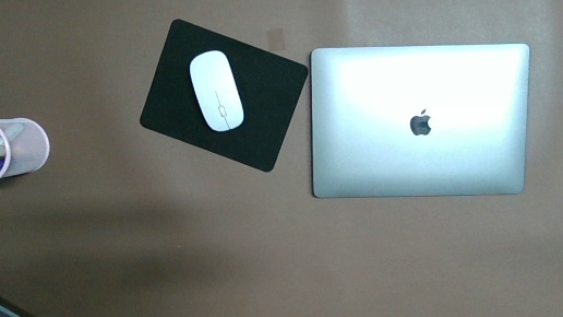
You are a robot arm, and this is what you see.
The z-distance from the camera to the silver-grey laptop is 597 millimetres.
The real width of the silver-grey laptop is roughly 209 millimetres.
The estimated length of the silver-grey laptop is 302 millimetres.
